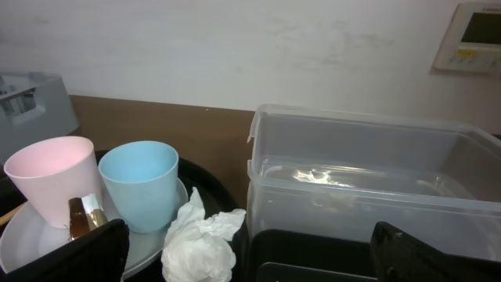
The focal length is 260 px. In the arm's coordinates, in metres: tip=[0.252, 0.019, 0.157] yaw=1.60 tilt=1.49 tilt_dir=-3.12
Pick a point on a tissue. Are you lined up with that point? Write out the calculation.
Tissue: at (200, 243)
Going straight down, the gripper lands: below the image
Error right in the image ~ -0.037 m
Error up in the image ~ 0.089 m
Image right, in the arm's axes = (cos(yaw), sin(yaw)) = (cos(1.60), sin(1.60)) = (-0.029, 1.000)
Image up, in the arm's axes = (-sin(yaw), cos(yaw)) = (-1.000, -0.029)
Move = error right * image right + error up * image up = -0.037 * (-0.029, 1.000) + 0.089 * (-1.000, -0.029) = (-0.088, -0.040) m
New position = tip + move = (0.252, 0.019) + (-0.088, -0.040) = (0.164, -0.021) m
Distance to move = sqrt((-0.088)**2 + (-0.040)**2) = 0.097 m
Lined up (within 0.02 m)? 0.097 >= 0.02, so no
